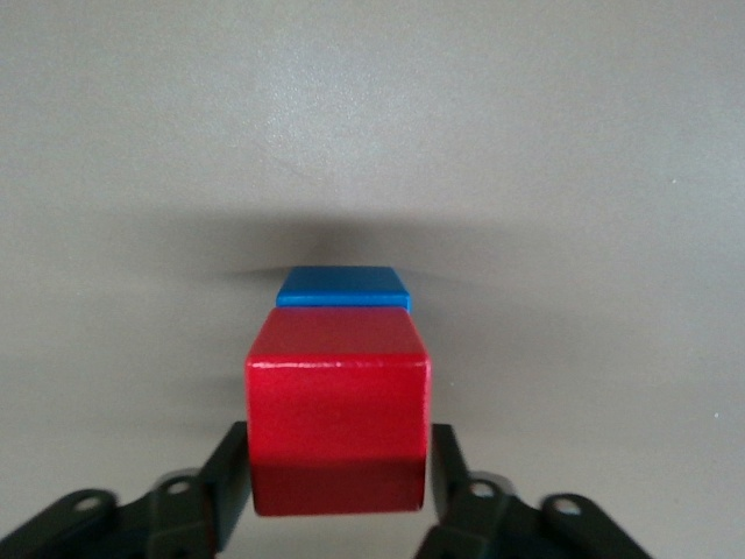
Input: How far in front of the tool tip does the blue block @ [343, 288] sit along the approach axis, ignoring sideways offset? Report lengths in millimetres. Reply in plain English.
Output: Around 15 mm to go.
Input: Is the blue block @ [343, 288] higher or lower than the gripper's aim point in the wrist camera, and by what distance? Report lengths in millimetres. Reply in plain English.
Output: Offset is 56 mm up.
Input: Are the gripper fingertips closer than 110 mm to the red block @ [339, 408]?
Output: Yes
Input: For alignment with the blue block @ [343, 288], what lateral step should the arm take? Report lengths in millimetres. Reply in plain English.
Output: About 1 mm left.
